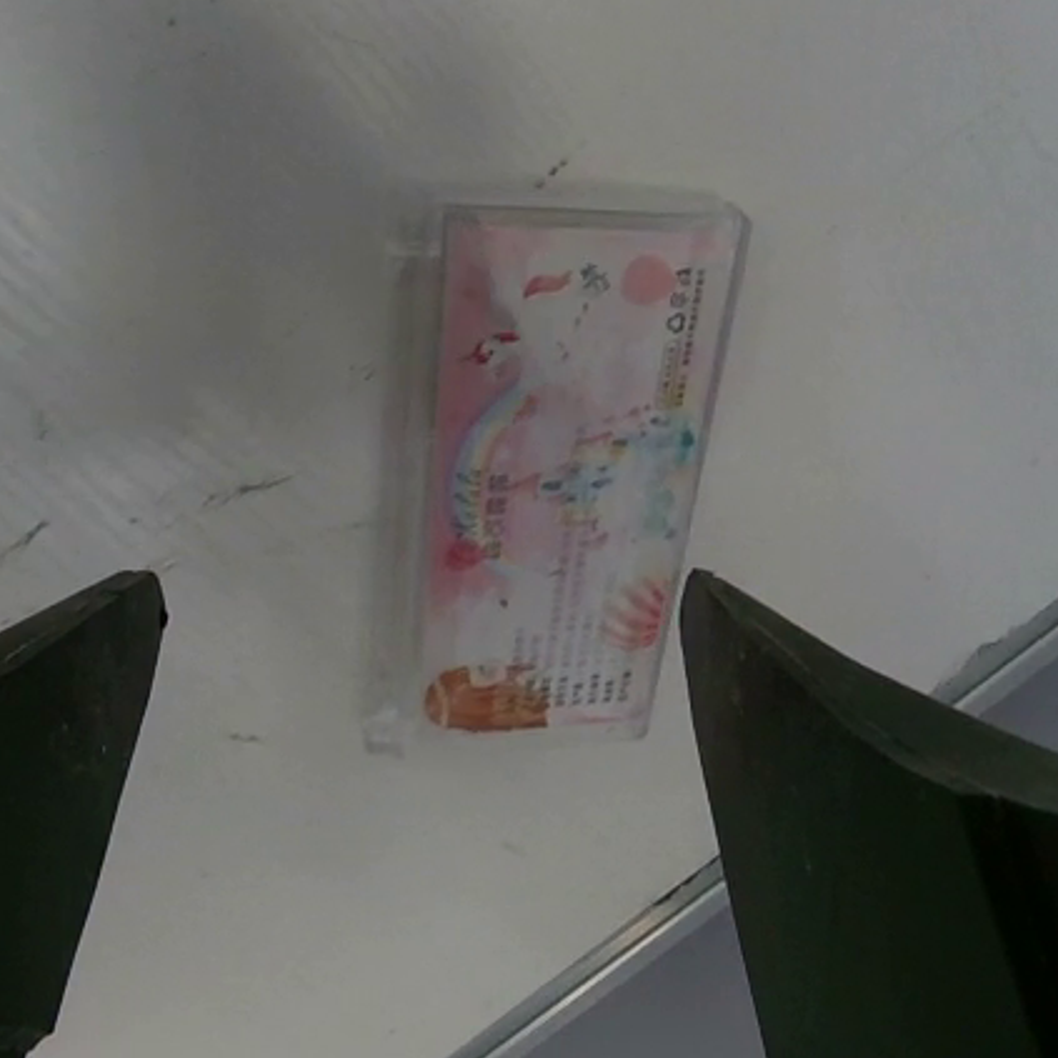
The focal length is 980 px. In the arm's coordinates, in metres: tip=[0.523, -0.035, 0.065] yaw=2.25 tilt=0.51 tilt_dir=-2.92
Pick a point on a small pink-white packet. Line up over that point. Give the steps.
Small pink-white packet: at (564, 403)
Going straight down, the gripper lands at: (373, 469)
Offset right in the image: about 0.033 m
Offset up in the image: about 0.016 m
Image right, in the arm's axes = (cos(yaw), sin(yaw)) = (cos(2.25), sin(2.25)) = (-0.628, 0.778)
Image up, in the arm's axes = (-sin(yaw), cos(yaw)) = (-0.778, -0.628)
Move = offset right * image right + offset up * image up = 0.033 * (-0.628, 0.778) + 0.016 * (-0.778, -0.628) = (-0.033, 0.016) m
Goal = tip + move = (0.523, -0.035) + (-0.033, 0.016) = (0.490, -0.019) m
Distance to move = sqrt((-0.033)^2 + 0.016^2) = 0.037 m
Already lined up (within 0.02 m)? 0.037 >= 0.02, so no
